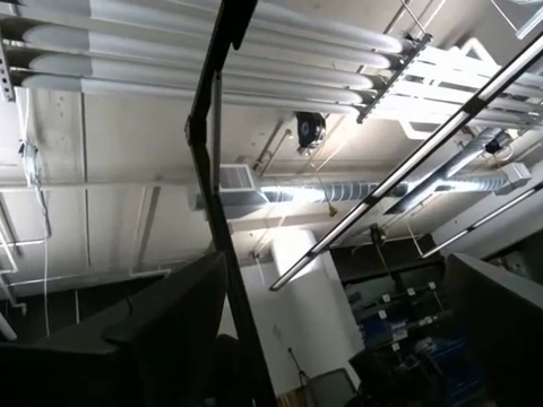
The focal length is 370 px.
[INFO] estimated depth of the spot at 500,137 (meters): 3.48
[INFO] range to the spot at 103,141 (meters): 2.67
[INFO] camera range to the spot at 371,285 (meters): 5.06
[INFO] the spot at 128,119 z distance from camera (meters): 2.54
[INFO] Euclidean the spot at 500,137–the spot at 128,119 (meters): 3.39
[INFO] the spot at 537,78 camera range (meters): 2.71
